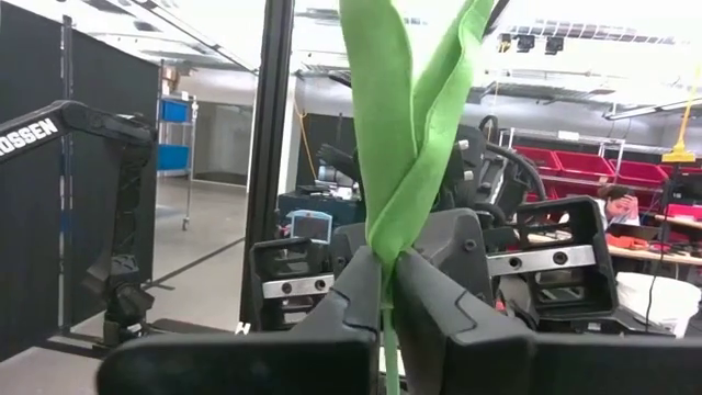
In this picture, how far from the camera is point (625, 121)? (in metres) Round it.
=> 4.0 m
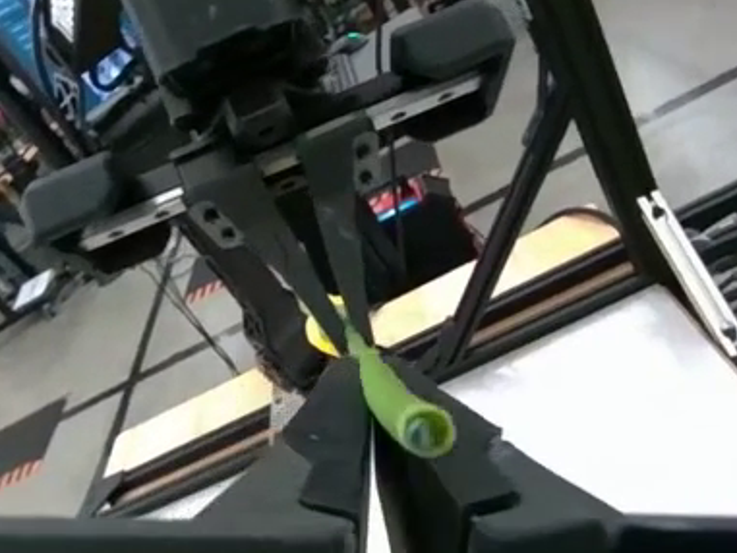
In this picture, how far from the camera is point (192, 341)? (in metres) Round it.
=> 2.9 m
